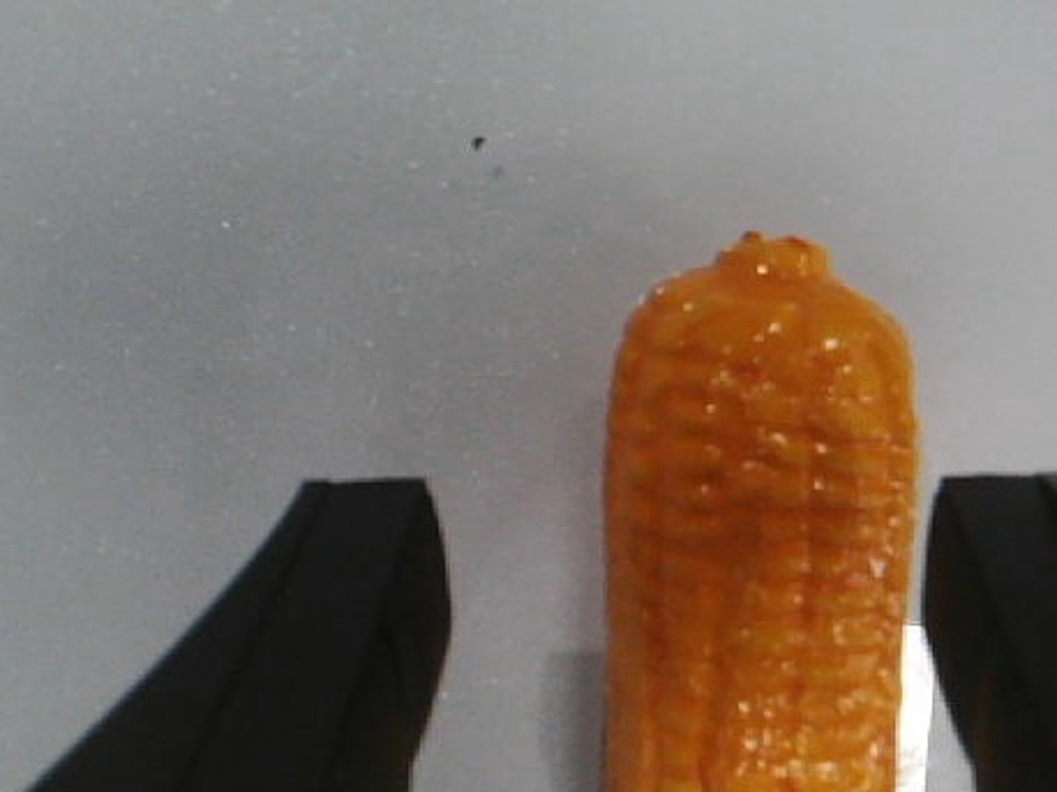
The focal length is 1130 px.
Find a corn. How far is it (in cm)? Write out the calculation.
Location: (760, 481)
Edges: (608, 536), (910, 536)
Apparent size = 910 - 608 = 302 px
Real size ≈ 3.9 cm
Distance from the camera = focal length · real size / apparent size = 1130 · 3.9 / 302 = 14.6 cm
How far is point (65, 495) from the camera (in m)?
0.178
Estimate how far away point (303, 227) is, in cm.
18.1
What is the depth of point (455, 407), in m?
0.181
